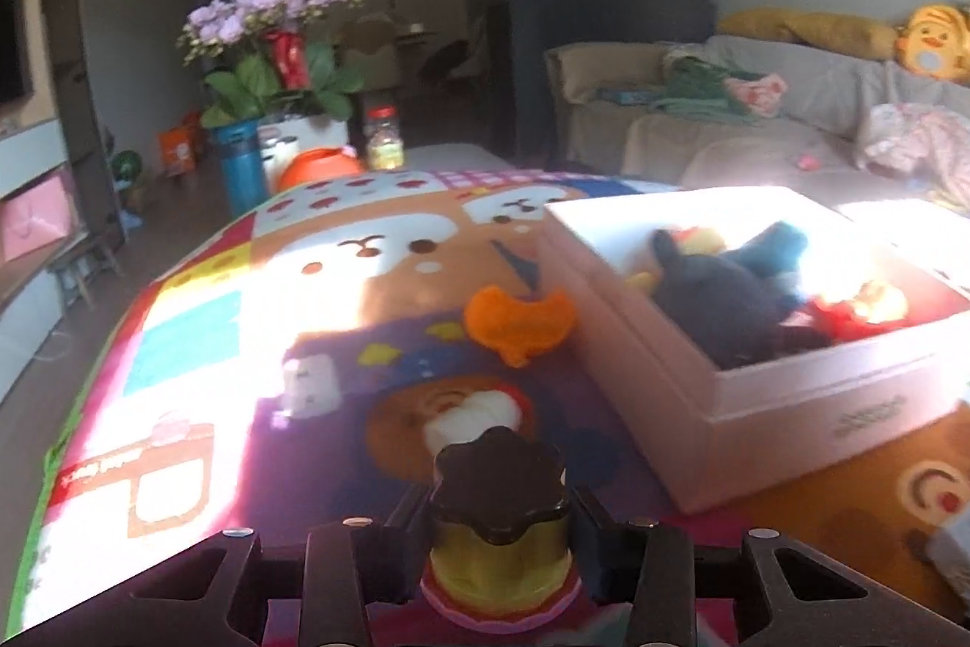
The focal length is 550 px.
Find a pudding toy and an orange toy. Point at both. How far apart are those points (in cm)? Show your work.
Pudding toy: pixel (498, 527), depth ≈ 11.7 cm
Orange toy: pixel (517, 322), depth ≈ 30.1 cm
Difference in the image plane ≈ 6.0 cm
Depth difference = 30.1 − 11.7 = 18.4 cm
Straight-line distance = √(difference in the image plane² + depth difference²) = √(6.0² + 18.4²) = 19.4 cm
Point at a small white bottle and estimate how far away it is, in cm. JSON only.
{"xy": [311, 387], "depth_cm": 29.4}
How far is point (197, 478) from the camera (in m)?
0.238
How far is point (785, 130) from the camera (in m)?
1.271
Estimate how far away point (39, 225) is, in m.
1.601
